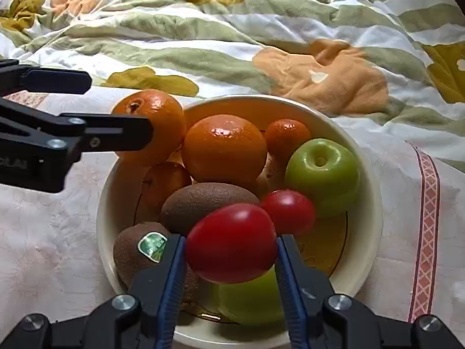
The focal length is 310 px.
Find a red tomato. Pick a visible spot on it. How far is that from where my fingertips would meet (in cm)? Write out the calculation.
Where the fingertips would meet: pixel (231, 251), depth ≈ 12.9 cm
Red tomato: pixel (232, 245), depth ≈ 10.2 cm
Forward = object depth − fingertip depth = 10.2 − 12.9 = -2.7 cm
Right of the fingertips ≈ 0.0 cm
Down from the fingertips ≈ -1.0 cm
Total distance = √(forward² + right² + down²) = √((-2.7)² + 0.0² + (-1.0)²) = 2.9 cm
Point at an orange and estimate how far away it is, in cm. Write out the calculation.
Pixel: (223, 146)
Opposite edges: (183, 144), (266, 154)
Apparent size = √((266 − 183)² + (154 − 144)²) = 84 px
Real size ≈ 5.8 cm
Depth = focal length × real size ÷ apparent size = 310 × 5.8 ÷ 84 = 21.4 cm
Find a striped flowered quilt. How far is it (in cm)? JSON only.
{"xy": [374, 46], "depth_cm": 57.2}
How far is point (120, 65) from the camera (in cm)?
69.7
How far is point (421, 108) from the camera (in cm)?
48.9
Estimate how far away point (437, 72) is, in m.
0.54
